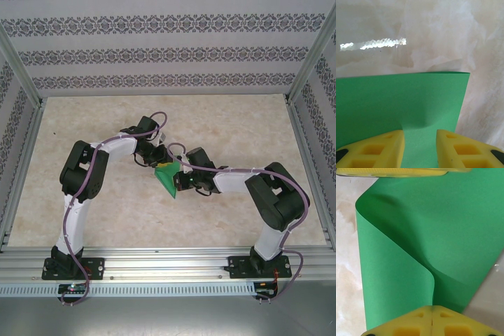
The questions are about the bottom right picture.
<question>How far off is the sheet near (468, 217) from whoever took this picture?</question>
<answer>9.3 centimetres</answer>
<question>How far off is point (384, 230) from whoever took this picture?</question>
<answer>11.8 centimetres</answer>
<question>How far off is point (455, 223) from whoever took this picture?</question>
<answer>9.7 centimetres</answer>
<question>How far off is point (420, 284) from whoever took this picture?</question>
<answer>10.4 centimetres</answer>
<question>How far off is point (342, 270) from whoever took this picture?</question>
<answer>14.2 centimetres</answer>
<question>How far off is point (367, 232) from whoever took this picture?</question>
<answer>12.4 centimetres</answer>
